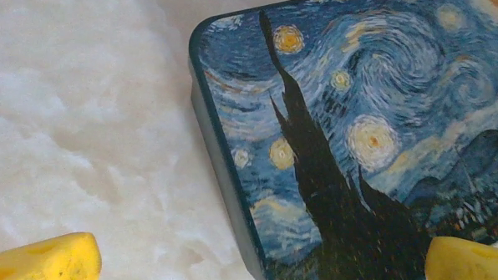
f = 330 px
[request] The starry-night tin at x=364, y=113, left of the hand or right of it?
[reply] right
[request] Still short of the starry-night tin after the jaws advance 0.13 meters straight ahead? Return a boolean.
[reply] false
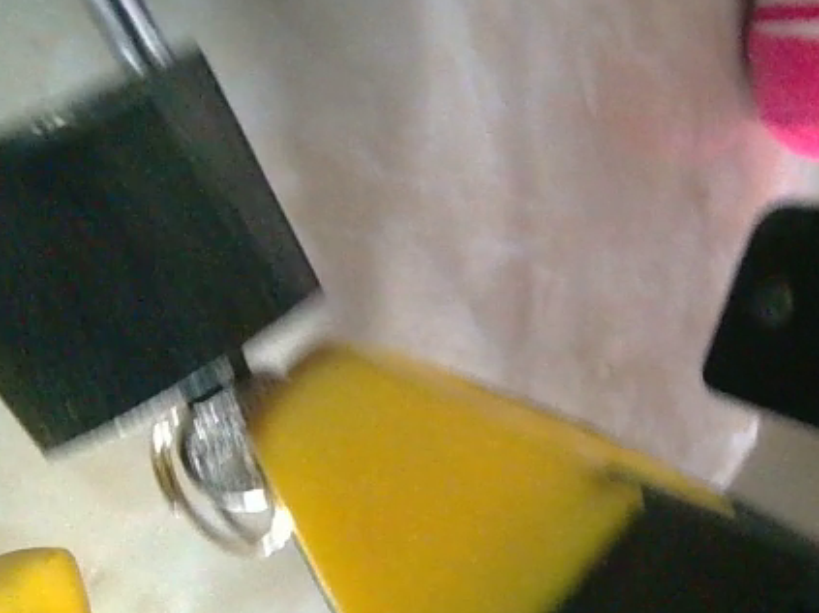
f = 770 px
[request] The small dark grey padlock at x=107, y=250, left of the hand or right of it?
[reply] left
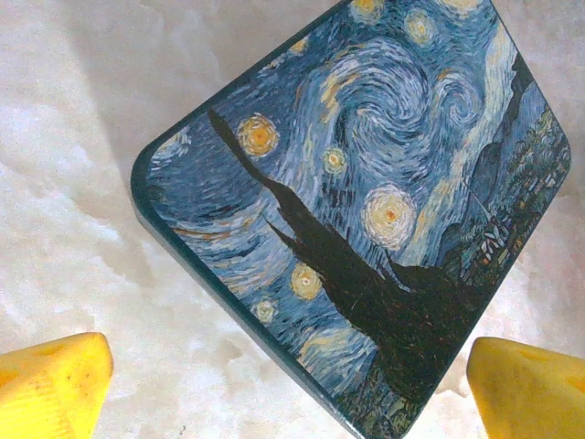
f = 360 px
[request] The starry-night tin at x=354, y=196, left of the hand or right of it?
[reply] right
